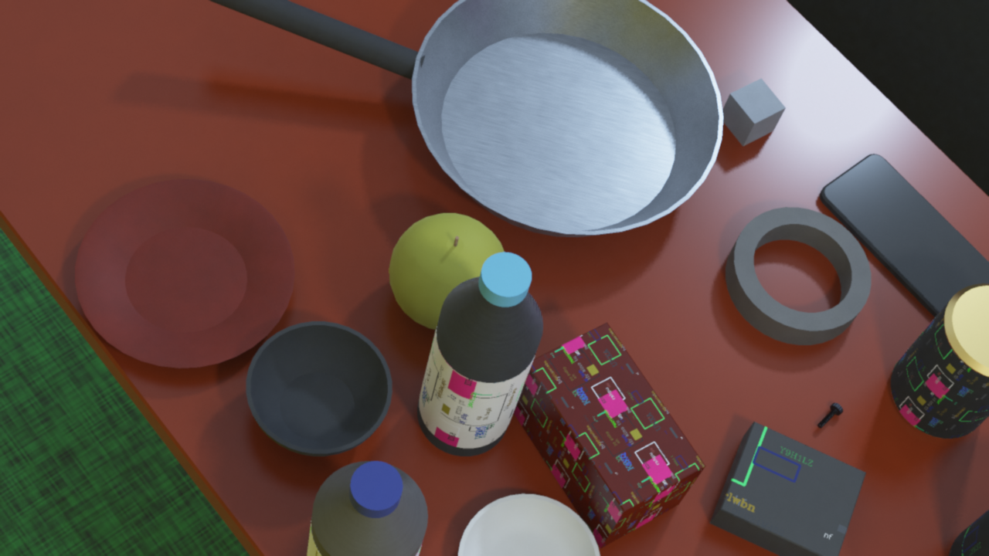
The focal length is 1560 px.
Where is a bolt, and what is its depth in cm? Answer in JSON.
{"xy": [833, 411], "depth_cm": 113.2}
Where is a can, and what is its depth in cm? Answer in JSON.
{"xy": [947, 369], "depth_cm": 107.0}
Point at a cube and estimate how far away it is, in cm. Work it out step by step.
Location: (752, 112)
Edge pixels: (730, 129), (773, 94)
Apparent size = √((773 - 730)² + (129 - 94)²) = 55 px
Real size ≈ 4.3 cm
Distance from the camera = focal length · real size / apparent size = 1560 · 4.3 / 55 = 122.0 cm
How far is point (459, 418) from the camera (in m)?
1.027
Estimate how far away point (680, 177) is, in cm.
119.5
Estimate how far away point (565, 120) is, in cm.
122.5
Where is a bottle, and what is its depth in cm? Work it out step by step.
Location: (480, 357)
Edge pixels: (434, 338), (529, 369)
Apparent size = √((529 - 434)² + (369 - 338)²) = 100 px
Real size ≈ 6.3 cm
Distance from the camera = focal length · real size / apparent size = 1560 · 6.3 / 100 = 98.3 cm
